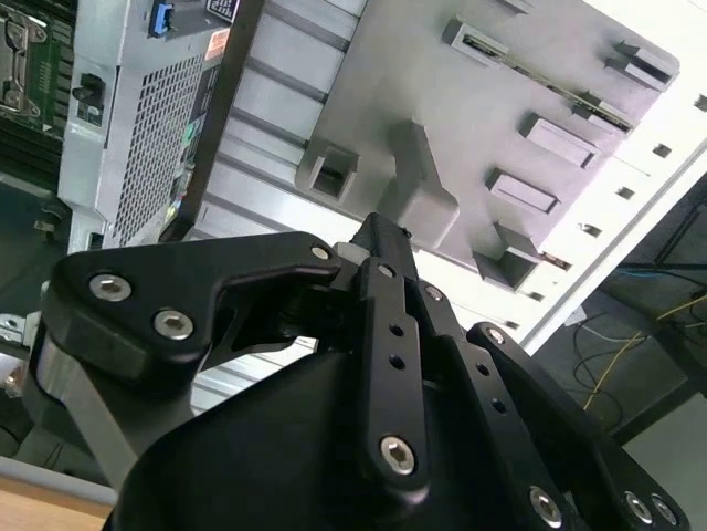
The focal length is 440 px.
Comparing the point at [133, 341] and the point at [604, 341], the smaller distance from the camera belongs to the point at [133, 341].
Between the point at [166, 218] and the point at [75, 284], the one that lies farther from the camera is the point at [166, 218].
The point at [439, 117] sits 32.7 centimeters from the camera.
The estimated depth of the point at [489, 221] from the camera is 37.1 centimeters.
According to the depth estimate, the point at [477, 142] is 33.6 centimeters from the camera.
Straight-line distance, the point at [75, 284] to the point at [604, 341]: 170.1 centimeters.
